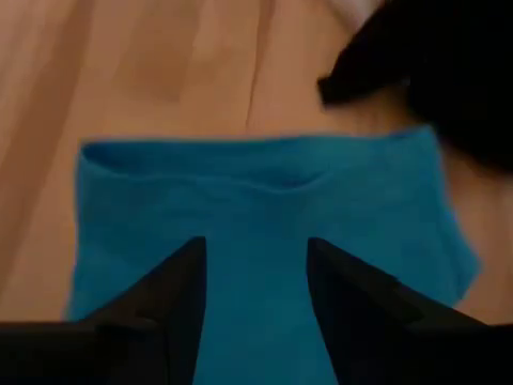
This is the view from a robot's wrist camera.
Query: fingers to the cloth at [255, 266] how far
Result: 8.9 centimeters.
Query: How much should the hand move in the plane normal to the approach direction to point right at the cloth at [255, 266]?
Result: Right 0.2 centimeters, down 4.9 centimeters.
